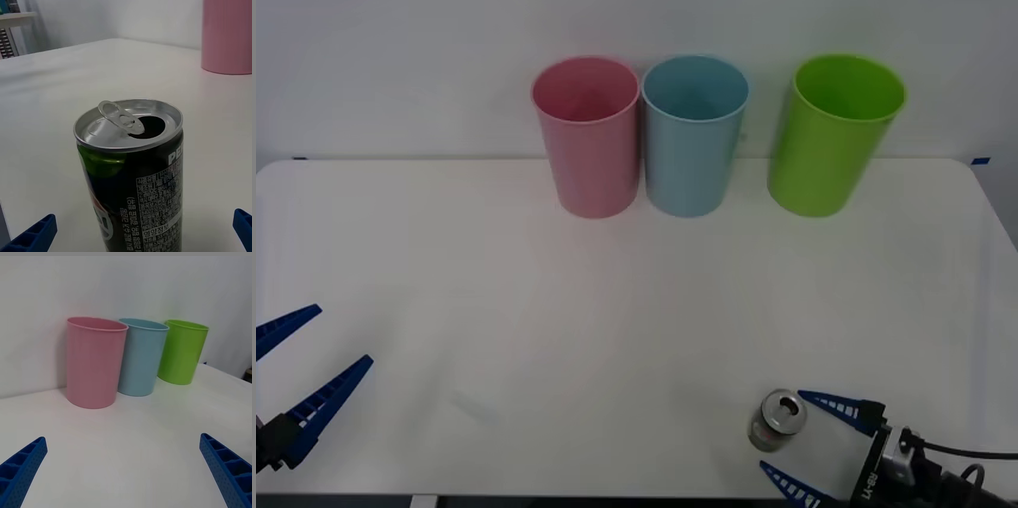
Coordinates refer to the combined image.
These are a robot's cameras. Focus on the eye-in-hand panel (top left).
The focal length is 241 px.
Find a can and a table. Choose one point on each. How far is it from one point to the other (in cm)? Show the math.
Can: at (129, 188), depth ≈ 10.4 cm
Table: at (73, 82), depth ≈ 53.5 cm
Gap across the image ≈ 22.7 cm
Depth gap = 53.5 - 10.4 = 43.1 cm
Straight-line distance = √(gap across the image² + depth gap²) = √(22.7² + 43.1²) = 48.7 cm
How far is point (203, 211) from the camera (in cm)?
19.6
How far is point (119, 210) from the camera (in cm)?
11.3
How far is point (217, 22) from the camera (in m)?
0.460
